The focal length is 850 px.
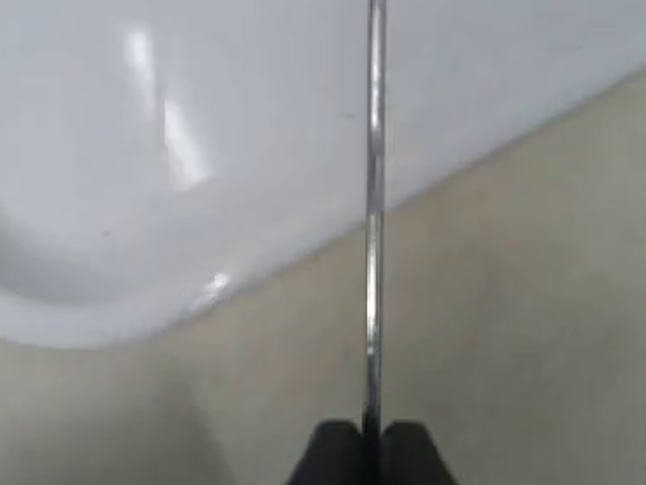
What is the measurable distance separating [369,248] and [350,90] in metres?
0.032

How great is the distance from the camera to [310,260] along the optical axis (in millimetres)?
165

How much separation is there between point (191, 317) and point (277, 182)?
3.1cm

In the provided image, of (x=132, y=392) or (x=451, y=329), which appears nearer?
(x=132, y=392)

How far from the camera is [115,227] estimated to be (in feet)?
0.489

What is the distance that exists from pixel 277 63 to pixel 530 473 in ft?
0.331

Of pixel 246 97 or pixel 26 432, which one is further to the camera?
pixel 246 97

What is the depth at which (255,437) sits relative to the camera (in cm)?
15.5

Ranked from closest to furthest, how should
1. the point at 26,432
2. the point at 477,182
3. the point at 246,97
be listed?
1. the point at 26,432
2. the point at 246,97
3. the point at 477,182

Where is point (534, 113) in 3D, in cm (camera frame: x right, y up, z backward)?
(4.7, 2.9, -18.9)

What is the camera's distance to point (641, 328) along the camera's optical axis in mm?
201

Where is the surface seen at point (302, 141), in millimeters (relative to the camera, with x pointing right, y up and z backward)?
(-4, 20, -167)

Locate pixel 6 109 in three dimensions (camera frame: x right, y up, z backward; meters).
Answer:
(-0.052, 0.022, -0.144)

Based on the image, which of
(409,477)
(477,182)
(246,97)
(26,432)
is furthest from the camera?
(477,182)

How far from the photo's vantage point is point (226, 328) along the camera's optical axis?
156 millimetres

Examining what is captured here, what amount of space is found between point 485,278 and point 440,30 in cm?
5.5

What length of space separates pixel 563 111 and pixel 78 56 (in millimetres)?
106

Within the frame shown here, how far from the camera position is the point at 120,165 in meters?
0.151

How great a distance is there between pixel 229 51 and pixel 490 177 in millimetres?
64

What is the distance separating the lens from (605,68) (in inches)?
7.91

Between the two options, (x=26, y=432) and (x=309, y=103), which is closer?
(x=26, y=432)

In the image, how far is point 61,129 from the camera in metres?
0.148

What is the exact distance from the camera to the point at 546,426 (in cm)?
18.4
